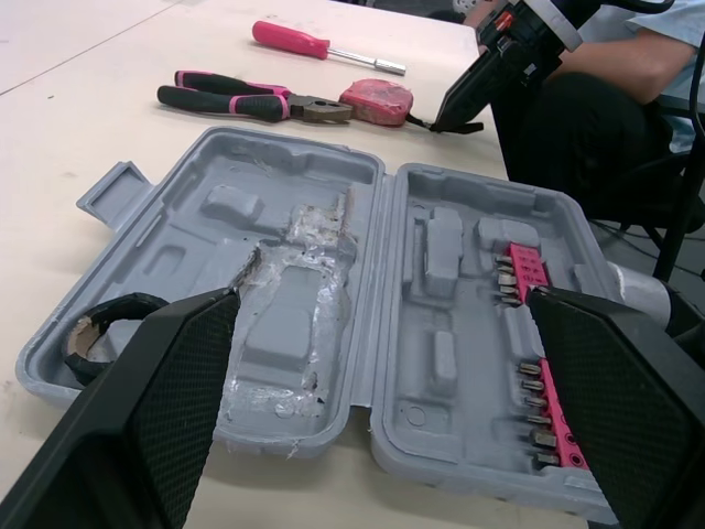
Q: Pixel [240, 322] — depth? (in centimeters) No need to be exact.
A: Looks like 19 cm.
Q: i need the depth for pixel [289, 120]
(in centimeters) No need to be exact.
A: I'd estimate 36 cm.
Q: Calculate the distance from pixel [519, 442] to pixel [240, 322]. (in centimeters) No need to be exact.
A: Roughly 12 cm in a straight line.
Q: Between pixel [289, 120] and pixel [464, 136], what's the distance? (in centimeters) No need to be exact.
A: 15 cm
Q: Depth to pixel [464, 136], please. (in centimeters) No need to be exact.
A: It's about 38 cm away.
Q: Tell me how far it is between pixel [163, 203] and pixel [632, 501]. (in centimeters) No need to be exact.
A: I'd say 23 cm.
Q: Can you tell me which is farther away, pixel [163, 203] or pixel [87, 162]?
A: Pixel [87, 162].
